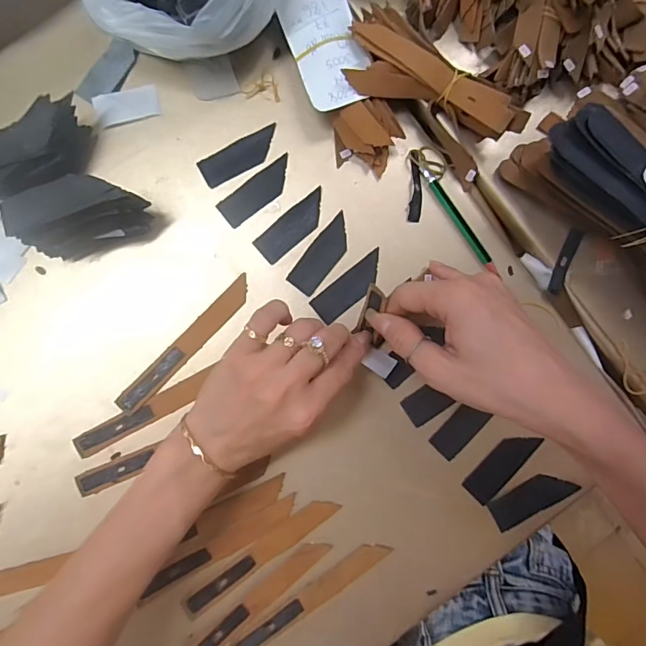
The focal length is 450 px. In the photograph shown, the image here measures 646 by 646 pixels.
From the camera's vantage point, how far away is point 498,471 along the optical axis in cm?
33.6

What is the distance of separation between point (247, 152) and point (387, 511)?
0.286 meters

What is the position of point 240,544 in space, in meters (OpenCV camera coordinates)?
(-0.058, 0.156, 0.331)

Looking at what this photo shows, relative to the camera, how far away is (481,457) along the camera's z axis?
334 millimetres

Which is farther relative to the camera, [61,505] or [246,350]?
[61,505]

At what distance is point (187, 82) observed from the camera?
13.17 inches

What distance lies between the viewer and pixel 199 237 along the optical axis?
0.335 meters

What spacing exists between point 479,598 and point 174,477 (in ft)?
0.906

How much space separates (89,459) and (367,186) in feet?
0.930

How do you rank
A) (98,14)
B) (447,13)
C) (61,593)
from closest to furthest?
(61,593) → (98,14) → (447,13)

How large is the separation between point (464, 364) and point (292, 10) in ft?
0.914

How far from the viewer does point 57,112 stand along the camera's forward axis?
298mm

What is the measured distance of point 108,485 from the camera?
0.332m

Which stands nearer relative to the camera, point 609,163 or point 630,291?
point 609,163

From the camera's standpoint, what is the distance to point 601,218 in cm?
30.4

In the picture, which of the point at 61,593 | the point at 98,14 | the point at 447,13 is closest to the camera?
the point at 61,593

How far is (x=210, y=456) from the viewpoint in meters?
0.281

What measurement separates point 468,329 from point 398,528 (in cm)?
17.1

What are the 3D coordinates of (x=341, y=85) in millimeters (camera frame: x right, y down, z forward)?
(13, -172, 312)

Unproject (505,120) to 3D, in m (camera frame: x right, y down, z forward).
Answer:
(0.128, -0.142, 0.302)

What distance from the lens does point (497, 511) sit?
334 millimetres

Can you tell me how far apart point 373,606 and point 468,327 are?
8.82 inches
